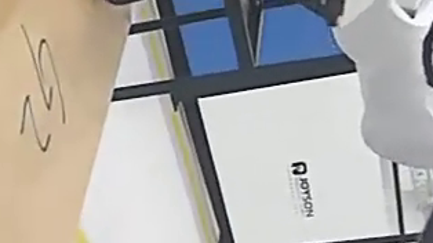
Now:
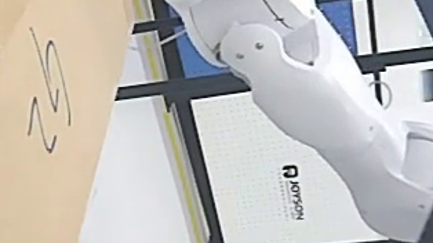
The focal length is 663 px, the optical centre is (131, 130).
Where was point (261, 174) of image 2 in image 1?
[269, 171]
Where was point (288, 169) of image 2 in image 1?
[297, 165]
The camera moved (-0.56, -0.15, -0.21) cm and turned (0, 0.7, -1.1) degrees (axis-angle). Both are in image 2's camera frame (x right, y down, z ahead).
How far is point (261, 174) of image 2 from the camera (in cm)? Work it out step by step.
In image 1: (269, 171)
Lens distortion: small
Corrected for the turn = (269, 171) rotated by (0, -0.7, 1.1) degrees = (260, 173)
Shift in x = 260 - 261 = -1 px, too small to triangulate
Estimated depth ≈ 348.3 cm
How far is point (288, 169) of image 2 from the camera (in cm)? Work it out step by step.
In image 1: (297, 165)
Lens distortion: small
Corrected for the turn = (297, 165) rotated by (0, -0.7, 1.1) degrees = (288, 168)
Shift in y = 168 - 169 = -1 px, too small to triangulate
Estimated depth ≈ 343.4 cm
